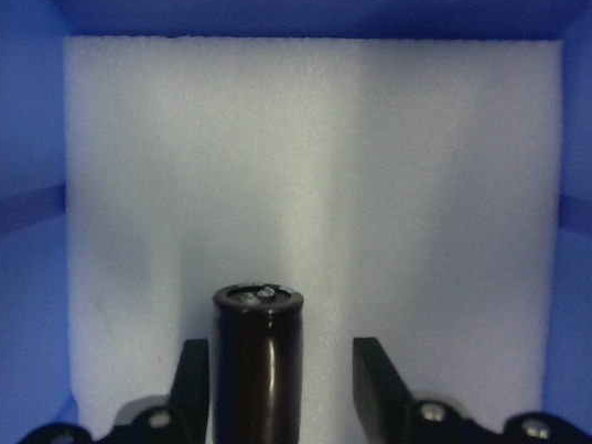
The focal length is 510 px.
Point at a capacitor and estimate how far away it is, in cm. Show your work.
Pixel: (257, 316)
Edges: (215, 363), (301, 363)
Apparent size = 301 − 215 = 86 px
Physical size ≈ 2.8 cm
Depth = focal length × physical size ÷ apparent size = 510 × 2.8 ÷ 86 = 16.6 cm
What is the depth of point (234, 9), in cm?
17.4
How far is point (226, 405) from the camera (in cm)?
16.3
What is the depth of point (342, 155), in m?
0.192
